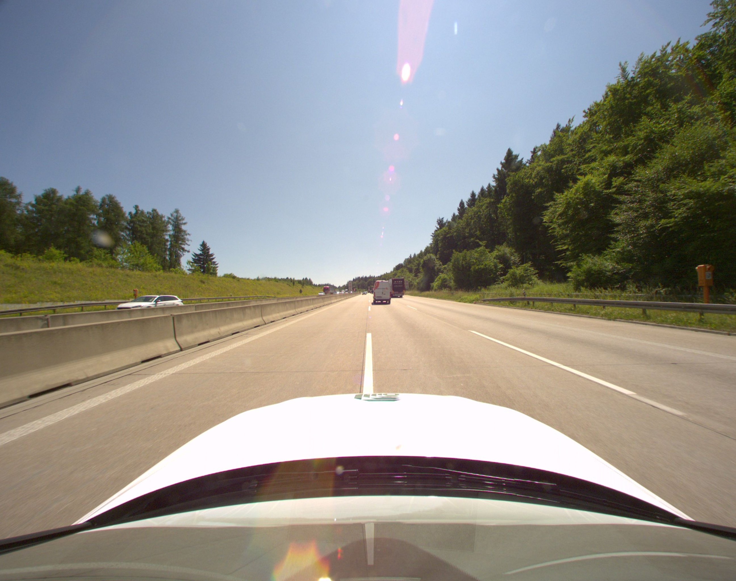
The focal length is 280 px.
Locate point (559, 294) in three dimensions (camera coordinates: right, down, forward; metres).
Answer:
(13.68, 0.40, 20.17)

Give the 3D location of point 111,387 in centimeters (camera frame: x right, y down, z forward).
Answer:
(-432, 161, 455)

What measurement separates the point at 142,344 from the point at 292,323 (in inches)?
282

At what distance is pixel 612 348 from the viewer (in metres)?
6.69

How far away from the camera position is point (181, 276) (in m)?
50.7

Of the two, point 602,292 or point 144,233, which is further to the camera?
point 144,233

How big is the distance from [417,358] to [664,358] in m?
5.08

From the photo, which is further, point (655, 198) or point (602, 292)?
point (602, 292)

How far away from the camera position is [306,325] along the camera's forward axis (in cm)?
1254

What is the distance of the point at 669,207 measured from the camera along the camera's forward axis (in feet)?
43.9

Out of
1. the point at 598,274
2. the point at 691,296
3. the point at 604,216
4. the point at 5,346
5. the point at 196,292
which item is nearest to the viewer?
the point at 5,346

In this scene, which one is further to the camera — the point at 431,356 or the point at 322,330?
the point at 322,330

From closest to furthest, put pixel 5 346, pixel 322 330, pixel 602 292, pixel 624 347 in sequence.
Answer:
pixel 5 346, pixel 624 347, pixel 322 330, pixel 602 292

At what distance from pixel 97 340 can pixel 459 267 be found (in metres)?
41.7

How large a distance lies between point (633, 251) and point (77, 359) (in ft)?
83.3

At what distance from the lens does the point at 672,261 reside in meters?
14.0

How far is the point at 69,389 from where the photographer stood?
15.0 ft

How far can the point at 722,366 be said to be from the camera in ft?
16.6

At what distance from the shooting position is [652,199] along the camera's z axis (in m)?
14.6

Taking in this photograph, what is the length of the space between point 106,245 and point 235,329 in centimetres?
7849

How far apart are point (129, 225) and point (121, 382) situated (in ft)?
266

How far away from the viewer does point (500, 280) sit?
4006 centimetres

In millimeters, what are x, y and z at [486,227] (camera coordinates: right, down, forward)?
(31423, -16719, 76248)
